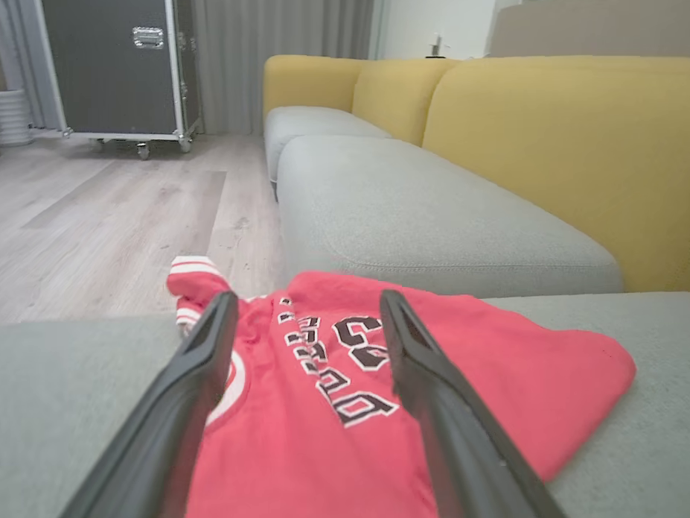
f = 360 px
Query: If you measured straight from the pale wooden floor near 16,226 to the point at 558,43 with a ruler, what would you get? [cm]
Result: about 205.2 cm
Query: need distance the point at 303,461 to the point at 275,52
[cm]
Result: about 347.0 cm
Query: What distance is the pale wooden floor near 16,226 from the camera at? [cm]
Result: about 123.3 cm
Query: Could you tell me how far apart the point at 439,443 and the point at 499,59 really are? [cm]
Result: about 144.6 cm
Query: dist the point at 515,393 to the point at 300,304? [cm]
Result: about 21.0 cm
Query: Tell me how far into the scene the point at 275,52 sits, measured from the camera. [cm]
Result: about 307.3 cm
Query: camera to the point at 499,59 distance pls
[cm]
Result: about 124.8 cm
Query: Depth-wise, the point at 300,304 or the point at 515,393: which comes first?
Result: the point at 515,393
